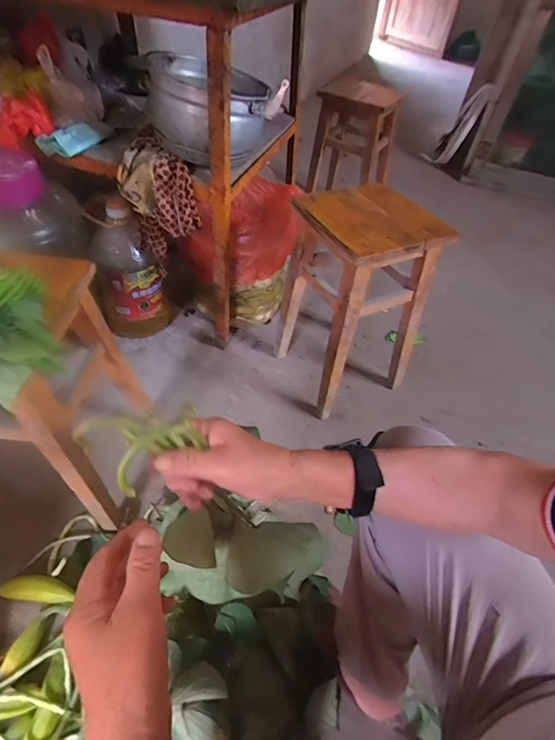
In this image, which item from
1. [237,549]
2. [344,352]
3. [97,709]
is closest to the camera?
[97,709]

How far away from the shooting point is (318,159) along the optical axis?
60.91 inches

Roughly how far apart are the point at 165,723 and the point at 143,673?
0.029m

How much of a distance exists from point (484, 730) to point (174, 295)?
1.205 meters

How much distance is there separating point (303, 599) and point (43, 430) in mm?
476

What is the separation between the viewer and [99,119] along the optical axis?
2.911ft

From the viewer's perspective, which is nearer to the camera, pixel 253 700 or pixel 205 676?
pixel 205 676

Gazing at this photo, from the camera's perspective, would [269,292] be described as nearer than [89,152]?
No

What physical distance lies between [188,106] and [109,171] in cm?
22.3

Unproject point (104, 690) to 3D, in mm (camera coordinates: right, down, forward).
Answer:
(-98, 182, 225)

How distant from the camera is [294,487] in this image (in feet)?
1.140

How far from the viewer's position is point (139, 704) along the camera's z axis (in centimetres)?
22.2

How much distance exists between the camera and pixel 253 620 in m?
0.586

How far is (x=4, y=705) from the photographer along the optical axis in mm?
542

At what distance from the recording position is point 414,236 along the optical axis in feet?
2.331

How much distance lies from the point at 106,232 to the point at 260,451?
782 mm

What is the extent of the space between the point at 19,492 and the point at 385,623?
2.344 ft

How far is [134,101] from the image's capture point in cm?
99.4

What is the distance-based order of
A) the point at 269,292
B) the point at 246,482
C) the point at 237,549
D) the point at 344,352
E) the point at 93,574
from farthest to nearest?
the point at 269,292, the point at 344,352, the point at 237,549, the point at 246,482, the point at 93,574

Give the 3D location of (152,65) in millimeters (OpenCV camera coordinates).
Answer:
(-221, -538, 699)

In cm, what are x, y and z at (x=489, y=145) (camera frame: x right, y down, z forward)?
(87.0, -91.8, 161.9)

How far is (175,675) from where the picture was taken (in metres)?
0.499
